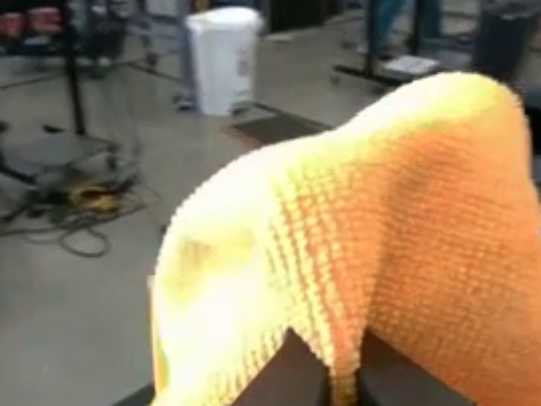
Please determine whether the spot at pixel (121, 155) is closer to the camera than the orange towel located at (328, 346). no
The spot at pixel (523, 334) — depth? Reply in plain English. Approximately 0.4 ft.
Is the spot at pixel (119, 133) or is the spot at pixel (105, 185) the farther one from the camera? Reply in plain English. My answer is the spot at pixel (119, 133).
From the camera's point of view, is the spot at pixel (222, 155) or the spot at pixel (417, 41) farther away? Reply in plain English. The spot at pixel (417, 41) is further.
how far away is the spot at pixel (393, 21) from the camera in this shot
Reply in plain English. It's about 16.2 ft away.
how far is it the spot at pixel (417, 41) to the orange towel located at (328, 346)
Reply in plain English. Roughly 16.6 ft.
